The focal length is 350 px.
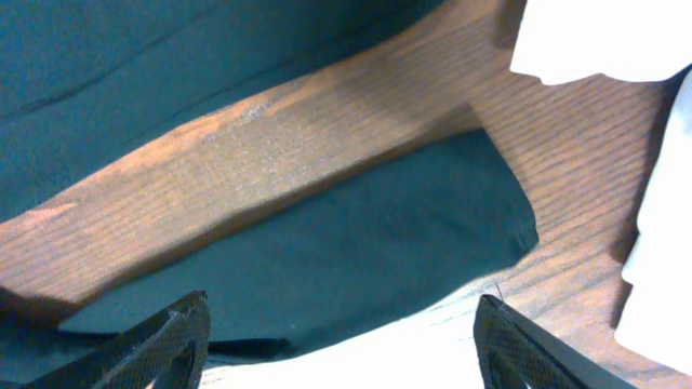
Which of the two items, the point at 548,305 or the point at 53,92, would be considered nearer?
the point at 548,305

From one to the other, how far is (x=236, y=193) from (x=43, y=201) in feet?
0.430

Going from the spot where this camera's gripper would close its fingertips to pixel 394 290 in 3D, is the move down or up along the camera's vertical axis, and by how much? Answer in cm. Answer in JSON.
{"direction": "down", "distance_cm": 2.1}

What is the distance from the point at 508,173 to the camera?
18.9cm

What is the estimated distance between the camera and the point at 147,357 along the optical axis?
0.217 ft

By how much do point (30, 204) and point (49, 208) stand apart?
13mm

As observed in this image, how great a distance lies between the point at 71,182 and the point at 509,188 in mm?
265

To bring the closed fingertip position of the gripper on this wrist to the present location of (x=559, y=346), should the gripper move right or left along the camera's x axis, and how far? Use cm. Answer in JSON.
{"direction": "right", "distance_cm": 4.2}

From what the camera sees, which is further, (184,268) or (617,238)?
(184,268)

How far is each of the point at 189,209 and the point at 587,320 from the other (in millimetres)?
238

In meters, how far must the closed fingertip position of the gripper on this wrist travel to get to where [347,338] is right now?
0.127

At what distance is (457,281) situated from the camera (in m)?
0.198

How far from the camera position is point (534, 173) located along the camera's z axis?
7.42 inches

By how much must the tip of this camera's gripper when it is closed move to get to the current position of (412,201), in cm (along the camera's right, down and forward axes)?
(3.9, -3.0, 10.2)

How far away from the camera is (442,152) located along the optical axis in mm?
192

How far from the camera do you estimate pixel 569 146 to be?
0.185 metres

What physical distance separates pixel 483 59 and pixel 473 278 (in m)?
0.119

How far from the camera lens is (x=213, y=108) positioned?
0.205 meters

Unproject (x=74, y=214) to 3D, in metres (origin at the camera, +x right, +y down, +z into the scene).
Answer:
(-0.173, 0.014, 0.223)

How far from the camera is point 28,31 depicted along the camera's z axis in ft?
0.699

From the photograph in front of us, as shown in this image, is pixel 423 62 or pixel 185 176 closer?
pixel 423 62

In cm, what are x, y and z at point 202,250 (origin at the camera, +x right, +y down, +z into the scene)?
(-8.6, 3.5, 21.5)

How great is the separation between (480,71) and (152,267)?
0.226 metres

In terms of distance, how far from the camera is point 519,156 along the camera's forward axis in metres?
0.188

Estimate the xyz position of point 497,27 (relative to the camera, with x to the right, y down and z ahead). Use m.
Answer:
(0.081, -0.087, 0.182)
